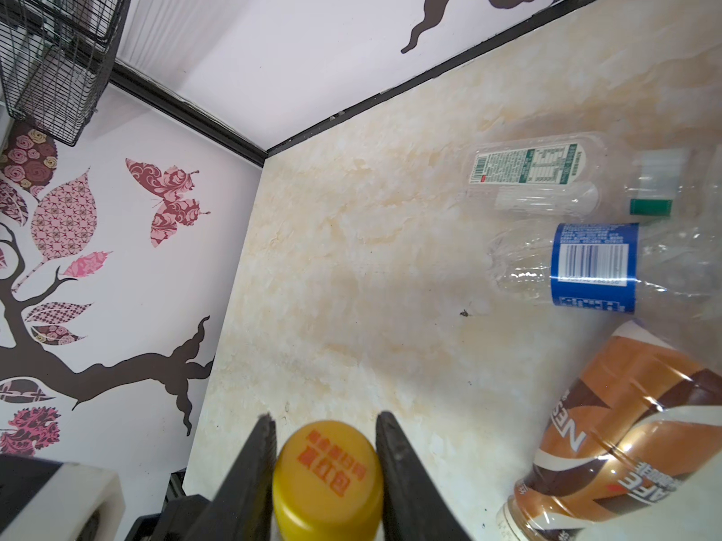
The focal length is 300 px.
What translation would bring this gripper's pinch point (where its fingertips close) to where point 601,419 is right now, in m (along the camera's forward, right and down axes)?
(0.095, 0.145, 0.031)

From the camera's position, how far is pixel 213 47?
476 millimetres

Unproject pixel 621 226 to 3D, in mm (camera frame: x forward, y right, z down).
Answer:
(212, 162, -27)

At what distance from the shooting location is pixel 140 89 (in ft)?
1.805

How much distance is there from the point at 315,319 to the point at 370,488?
1.272 feet

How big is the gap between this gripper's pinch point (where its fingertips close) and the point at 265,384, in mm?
451

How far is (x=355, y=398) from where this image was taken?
37.4cm

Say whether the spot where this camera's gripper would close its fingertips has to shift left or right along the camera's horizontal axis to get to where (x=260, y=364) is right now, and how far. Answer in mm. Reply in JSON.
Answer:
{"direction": "left", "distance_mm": 167}

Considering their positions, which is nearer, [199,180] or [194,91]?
[194,91]

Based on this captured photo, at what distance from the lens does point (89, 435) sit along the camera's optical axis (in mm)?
539

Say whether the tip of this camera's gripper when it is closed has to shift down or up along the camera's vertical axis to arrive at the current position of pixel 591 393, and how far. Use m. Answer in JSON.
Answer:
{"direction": "down", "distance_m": 0.021}

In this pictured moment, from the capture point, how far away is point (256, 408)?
501 mm

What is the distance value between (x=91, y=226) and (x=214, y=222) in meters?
0.238

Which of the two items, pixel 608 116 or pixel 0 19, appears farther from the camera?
pixel 0 19

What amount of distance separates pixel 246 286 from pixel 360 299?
327 millimetres

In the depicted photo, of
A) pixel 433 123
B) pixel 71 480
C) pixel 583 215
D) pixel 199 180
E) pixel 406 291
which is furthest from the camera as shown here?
pixel 199 180

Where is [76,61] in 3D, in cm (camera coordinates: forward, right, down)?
(47.6, -51.4, -35.5)

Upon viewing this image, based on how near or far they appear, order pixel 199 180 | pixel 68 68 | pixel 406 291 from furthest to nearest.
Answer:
pixel 199 180 → pixel 68 68 → pixel 406 291

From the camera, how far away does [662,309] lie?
0.667 ft

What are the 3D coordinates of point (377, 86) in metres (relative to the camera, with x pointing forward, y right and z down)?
(0.502, 0.025, -0.288)

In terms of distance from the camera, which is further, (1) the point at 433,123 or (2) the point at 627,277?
(1) the point at 433,123

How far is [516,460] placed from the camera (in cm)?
26.2

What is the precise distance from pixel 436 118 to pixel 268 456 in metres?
0.410

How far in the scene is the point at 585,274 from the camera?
21.4 centimetres

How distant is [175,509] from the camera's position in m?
0.160

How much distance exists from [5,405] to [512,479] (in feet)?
2.440

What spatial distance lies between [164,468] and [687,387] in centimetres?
83.7
